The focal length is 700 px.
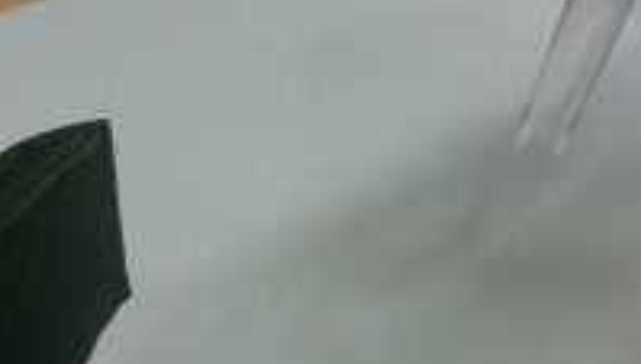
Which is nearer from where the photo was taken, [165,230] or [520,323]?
[520,323]

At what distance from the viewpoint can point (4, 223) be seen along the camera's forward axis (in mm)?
73

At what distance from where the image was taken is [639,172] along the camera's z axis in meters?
0.304

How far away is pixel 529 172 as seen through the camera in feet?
0.994

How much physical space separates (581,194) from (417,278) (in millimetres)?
88

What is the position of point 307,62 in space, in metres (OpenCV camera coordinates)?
(-0.006, -0.062, 0.358)

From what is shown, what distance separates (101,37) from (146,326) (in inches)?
7.29

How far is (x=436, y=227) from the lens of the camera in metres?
0.279

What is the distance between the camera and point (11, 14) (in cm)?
38.1

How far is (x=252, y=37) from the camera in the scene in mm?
372

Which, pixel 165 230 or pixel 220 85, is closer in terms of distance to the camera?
pixel 165 230

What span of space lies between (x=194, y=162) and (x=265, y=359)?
10.0cm

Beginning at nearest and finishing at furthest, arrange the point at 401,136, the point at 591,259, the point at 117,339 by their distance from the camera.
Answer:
the point at 117,339, the point at 591,259, the point at 401,136

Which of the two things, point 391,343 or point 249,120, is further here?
point 249,120

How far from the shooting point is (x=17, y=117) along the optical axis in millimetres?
322

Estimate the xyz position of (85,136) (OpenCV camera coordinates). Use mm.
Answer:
(-29, -6, 89)

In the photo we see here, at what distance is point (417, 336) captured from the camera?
0.243 metres

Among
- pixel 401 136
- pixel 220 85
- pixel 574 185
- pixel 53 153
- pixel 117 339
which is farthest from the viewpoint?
pixel 220 85

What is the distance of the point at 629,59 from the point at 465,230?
0.546ft

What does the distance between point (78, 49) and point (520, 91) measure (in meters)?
0.224

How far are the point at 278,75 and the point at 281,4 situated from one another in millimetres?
69

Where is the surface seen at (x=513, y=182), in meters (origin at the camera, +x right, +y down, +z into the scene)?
(0.084, 0.000, 0.298)

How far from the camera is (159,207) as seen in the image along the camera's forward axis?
0.932ft
